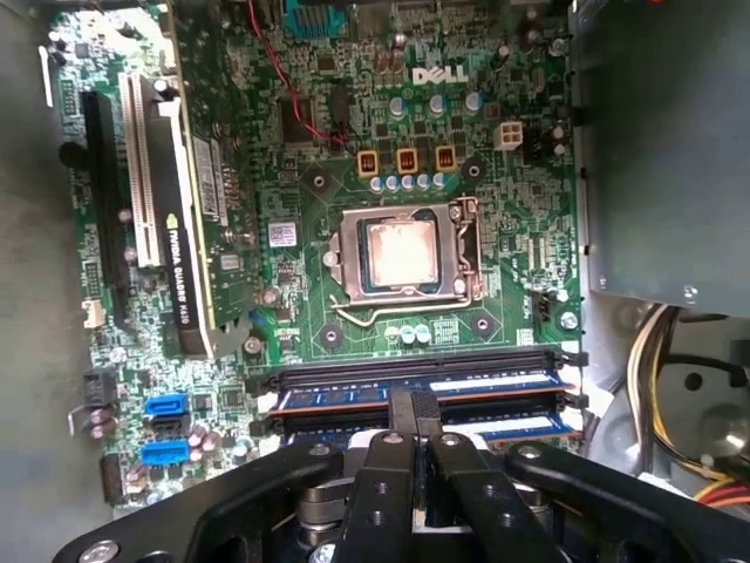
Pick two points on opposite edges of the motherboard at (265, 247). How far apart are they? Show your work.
Real size ≈ 24.3 cm
Edge pixels: (79, 259), (575, 229)
Size in pixels = √((575 - 79)² + (259 - 229)²) = 497 px
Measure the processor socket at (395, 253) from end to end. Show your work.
Real size ≈ 7.5 cm
Edge pixels: (323, 257), (478, 249)
Size in pixels = √((478 - 323)² + (257 - 249)²) = 155 px
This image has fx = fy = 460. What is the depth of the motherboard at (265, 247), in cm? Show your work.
Distance from the camera = focal length × real size / size in pixels = 460 × 24.3 / 497 = 22.5 cm
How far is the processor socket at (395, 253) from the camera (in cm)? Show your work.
Distance from the camera = focal length × real size / size in pixels = 460 × 7.5 / 155 = 22.3 cm
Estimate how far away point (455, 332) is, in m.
0.230
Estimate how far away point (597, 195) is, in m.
0.225
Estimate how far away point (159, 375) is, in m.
0.228
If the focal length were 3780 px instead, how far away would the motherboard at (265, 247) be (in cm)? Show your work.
Distance from the camera = focal length × real size / size in pixels = 3780 × 24.3 / 497 = 184.8 cm
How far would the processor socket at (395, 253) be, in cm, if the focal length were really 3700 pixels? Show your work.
Distance from the camera = focal length × real size / size in pixels = 3700 × 7.5 / 155 = 179.0 cm
